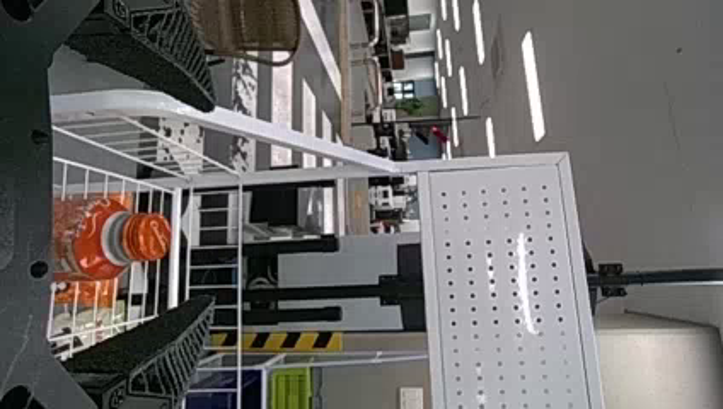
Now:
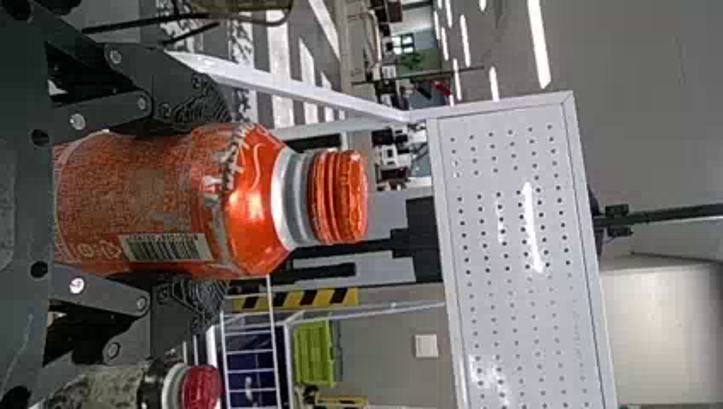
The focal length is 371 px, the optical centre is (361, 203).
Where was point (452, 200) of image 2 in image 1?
[441, 257]
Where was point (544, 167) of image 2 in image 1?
[538, 229]
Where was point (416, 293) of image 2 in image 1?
[403, 343]
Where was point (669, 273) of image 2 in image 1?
[665, 336]
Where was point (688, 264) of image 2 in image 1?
[685, 328]
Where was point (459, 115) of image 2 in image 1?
[452, 169]
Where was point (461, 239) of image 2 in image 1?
[448, 300]
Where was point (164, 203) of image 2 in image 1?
moved
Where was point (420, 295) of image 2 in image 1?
[406, 345]
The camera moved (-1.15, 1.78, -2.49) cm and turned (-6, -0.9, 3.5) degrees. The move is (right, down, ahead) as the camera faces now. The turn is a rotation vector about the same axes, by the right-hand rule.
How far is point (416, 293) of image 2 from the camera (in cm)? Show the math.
In image 1: (403, 343)
Lens distortion: small
Without the rotation = (403, 343) rotated by (6, 0.9, -3.5) degrees = (415, 298)
Parallax in y = 298 − 293 = 5 px, too small to triangulate
Estimated depth ≈ 214.7 cm
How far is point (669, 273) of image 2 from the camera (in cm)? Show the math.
In image 1: (665, 336)
Lens distortion: small
Without the rotation = (665, 336) rotated by (6, 0.9, -3.5) degrees = (672, 277)
Parallax in y = 277 − 273 = 4 px, too small to triangulate
Estimated depth ≈ 190.4 cm
